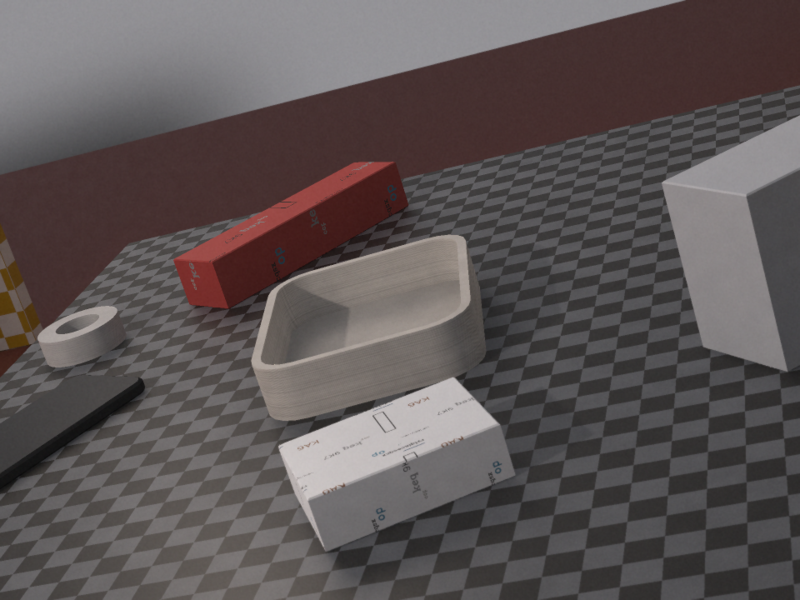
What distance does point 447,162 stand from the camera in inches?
174.18

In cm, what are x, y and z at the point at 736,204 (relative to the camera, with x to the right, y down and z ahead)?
(15.6, -4.4, 75.1)

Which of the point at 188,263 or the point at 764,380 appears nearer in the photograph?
the point at 764,380

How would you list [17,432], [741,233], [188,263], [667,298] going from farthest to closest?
[188,263]
[17,432]
[667,298]
[741,233]

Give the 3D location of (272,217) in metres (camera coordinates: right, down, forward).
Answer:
(-0.093, -0.060, 1.171)

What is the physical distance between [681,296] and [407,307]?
7.33 inches

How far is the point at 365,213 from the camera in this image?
3.932ft

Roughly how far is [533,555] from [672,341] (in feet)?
0.671

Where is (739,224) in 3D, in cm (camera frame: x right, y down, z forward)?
(15.9, -3.5, 75.5)

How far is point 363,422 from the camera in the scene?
2.600 feet

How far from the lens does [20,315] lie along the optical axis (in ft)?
12.961

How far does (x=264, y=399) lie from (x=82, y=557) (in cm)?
14.9

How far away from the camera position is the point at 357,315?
102.1 cm

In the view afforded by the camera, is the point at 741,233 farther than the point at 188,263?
No

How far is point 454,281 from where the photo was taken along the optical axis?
1.027m

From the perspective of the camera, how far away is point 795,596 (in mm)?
597

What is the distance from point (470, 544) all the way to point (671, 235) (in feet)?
1.154

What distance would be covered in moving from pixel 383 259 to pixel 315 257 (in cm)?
15.1

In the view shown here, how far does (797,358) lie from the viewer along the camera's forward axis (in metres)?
0.772

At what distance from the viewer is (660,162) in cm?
114.2

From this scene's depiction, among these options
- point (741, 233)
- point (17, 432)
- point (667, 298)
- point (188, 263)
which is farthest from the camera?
point (188, 263)

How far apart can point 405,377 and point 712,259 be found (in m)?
0.191

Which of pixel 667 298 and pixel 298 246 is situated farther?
pixel 298 246
